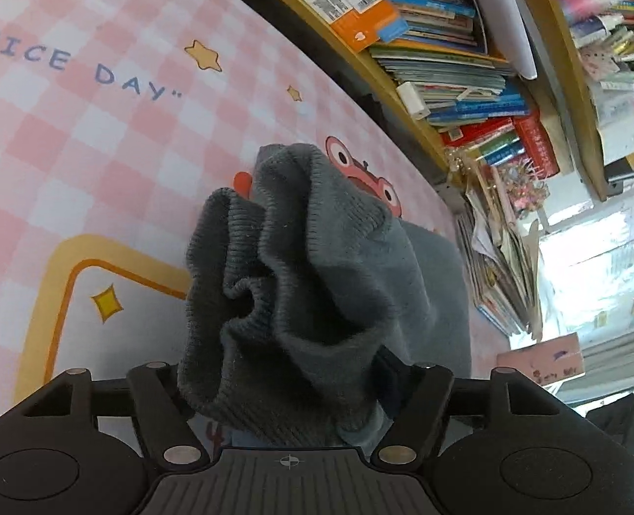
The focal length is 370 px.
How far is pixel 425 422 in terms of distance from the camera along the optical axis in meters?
0.071

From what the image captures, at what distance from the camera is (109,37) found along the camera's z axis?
0.573 feet

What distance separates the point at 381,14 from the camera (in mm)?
375

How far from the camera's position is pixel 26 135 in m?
0.121

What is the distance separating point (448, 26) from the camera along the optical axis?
43.1 centimetres

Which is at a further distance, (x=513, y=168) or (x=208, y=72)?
(x=513, y=168)

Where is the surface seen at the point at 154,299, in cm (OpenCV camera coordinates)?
(-7.3, 1.9, 15.4)

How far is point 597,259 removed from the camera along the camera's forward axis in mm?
1386

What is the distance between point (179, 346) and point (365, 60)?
446 millimetres

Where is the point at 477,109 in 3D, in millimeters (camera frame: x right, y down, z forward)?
(285, -258, 561)

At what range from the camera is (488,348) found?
561mm

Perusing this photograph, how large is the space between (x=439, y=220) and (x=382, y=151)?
0.165 metres

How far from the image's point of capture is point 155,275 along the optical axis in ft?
0.522

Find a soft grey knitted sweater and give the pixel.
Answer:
[305,284]

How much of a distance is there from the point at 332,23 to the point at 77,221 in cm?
39.4

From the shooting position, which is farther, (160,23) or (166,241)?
(160,23)

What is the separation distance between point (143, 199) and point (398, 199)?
332 millimetres

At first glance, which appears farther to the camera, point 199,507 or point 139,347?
point 139,347
